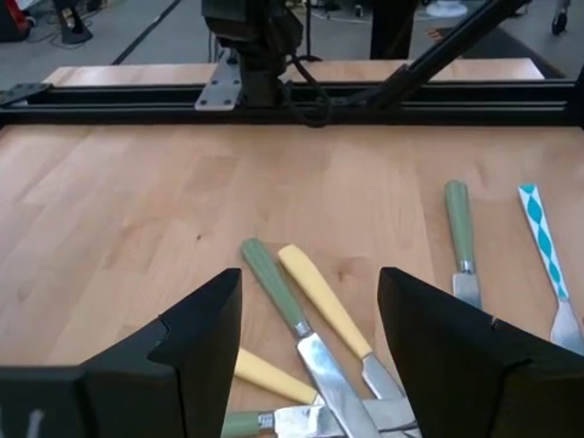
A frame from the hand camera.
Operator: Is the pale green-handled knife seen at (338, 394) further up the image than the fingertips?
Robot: no
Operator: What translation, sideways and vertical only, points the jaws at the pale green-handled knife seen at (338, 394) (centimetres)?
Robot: right: 3.0 cm; down: 12.5 cm
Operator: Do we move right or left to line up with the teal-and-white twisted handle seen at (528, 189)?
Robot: right
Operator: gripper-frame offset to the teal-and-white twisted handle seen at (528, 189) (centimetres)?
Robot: right: 22.5 cm; down: 3.9 cm; forward: 25.6 cm
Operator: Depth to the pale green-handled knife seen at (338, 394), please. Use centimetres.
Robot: 24.0 cm
